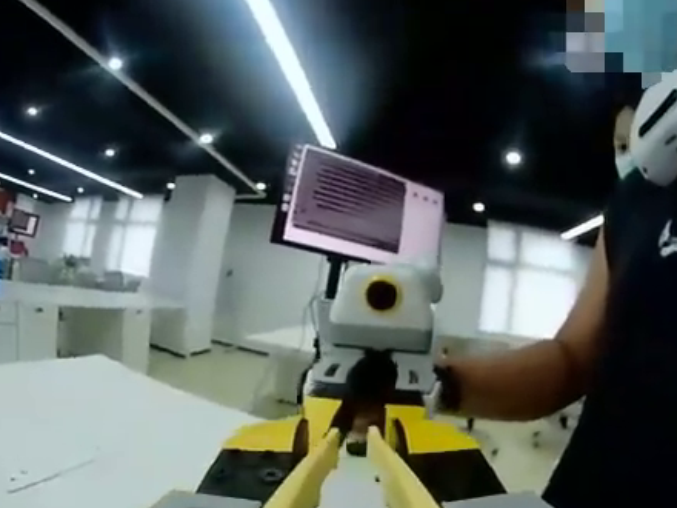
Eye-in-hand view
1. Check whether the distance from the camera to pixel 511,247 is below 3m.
no
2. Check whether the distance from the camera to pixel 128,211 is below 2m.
no
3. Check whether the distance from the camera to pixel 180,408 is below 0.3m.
no
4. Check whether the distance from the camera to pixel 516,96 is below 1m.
no
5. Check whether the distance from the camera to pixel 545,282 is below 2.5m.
no
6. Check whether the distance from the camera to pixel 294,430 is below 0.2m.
yes
